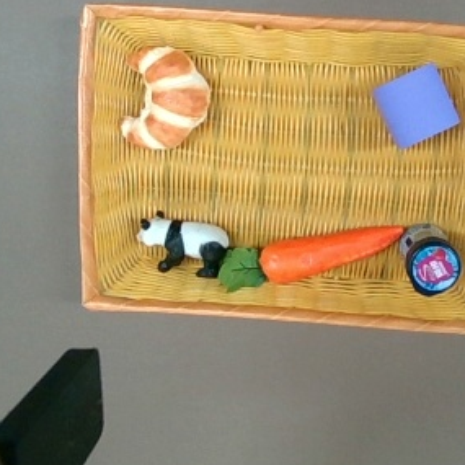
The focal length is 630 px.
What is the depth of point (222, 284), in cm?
61.7
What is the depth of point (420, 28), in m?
0.57
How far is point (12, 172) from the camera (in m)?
0.65
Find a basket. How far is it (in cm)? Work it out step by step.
Pixel: (294, 155)
Edge pixels: (284, 319), (302, 16)
Size in the image = sqrt((302 - 284)^2 + (319 - 16)^2) = 304 px
True size ≈ 28.1 cm
Distance = focal length * true size / size in the image = 630 * 28.1 / 304 = 58.2 cm
